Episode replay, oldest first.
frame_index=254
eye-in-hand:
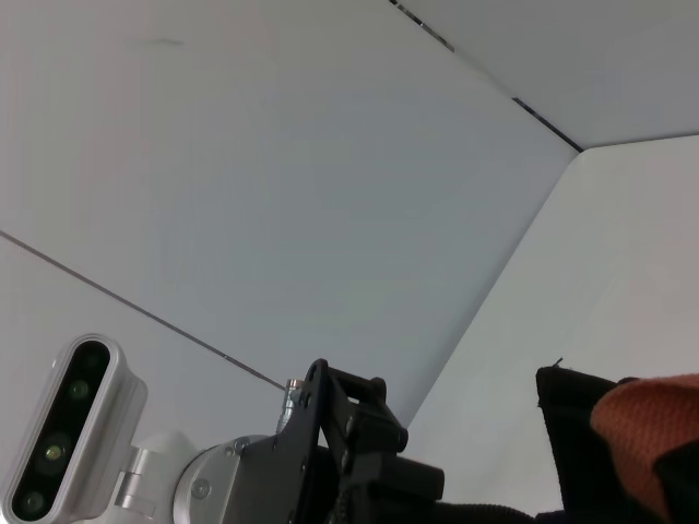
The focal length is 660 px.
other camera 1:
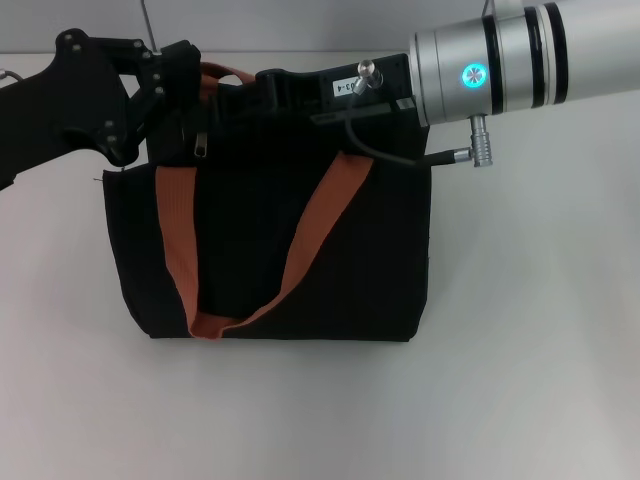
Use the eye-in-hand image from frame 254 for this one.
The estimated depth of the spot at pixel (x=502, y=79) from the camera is 70.9 centimetres.
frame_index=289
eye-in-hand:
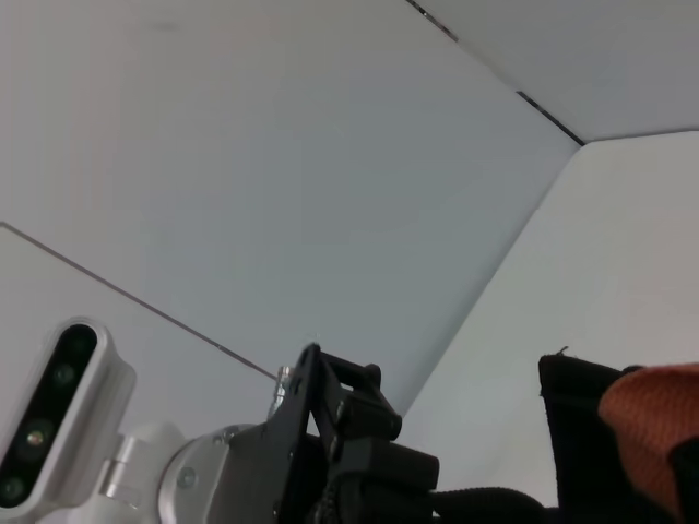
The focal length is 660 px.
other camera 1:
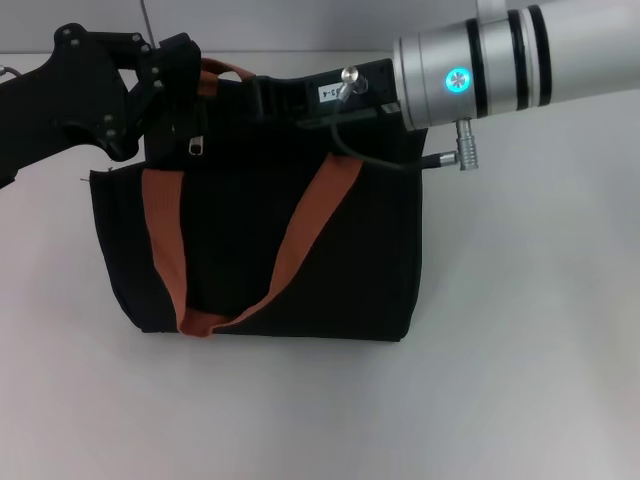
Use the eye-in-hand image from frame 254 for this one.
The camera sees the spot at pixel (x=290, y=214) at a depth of 70.0 centimetres.
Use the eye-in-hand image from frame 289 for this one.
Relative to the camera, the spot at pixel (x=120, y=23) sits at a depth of 62.9 centimetres.
